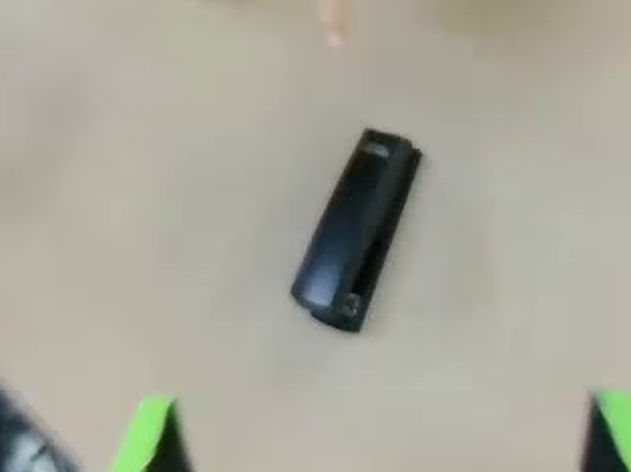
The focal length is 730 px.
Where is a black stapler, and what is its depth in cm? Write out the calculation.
Position in the image: (346, 254)
Edges: (321, 320), (388, 133)
Size in pixels = √((388 − 321)² + (320 − 133)²) = 199 px
True size ≈ 11.3 cm
Depth = focal length × true size / size in pixels = 730 × 11.3 / 199 = 41.5 cm
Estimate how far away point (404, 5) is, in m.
0.48
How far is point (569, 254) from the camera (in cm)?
40.7
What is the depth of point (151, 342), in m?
0.47
